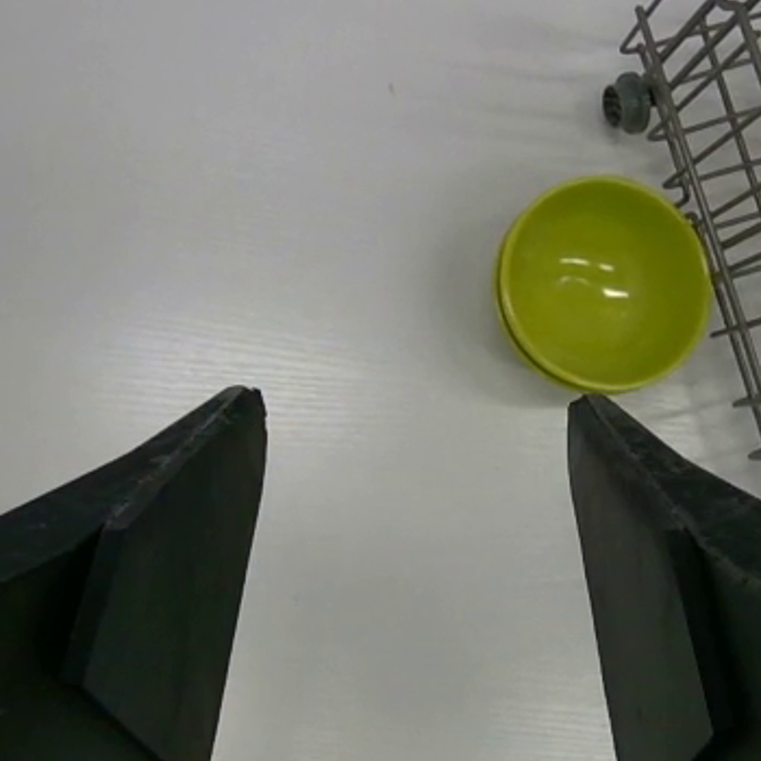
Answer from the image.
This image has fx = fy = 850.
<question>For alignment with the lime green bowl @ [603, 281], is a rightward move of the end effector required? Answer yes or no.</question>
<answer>yes</answer>
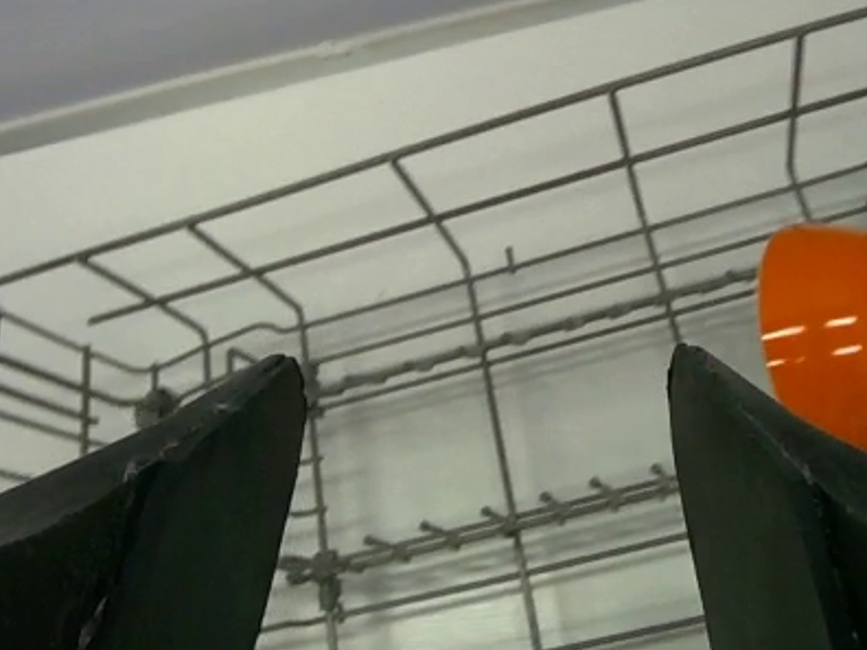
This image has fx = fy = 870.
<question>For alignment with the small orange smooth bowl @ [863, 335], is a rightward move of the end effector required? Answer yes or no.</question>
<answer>yes</answer>
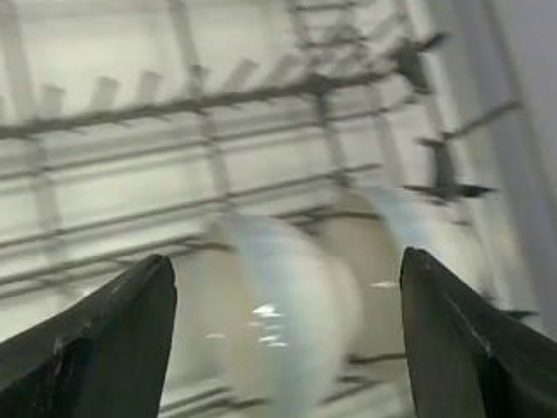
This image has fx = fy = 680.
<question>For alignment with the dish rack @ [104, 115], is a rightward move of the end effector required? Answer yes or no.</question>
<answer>no</answer>
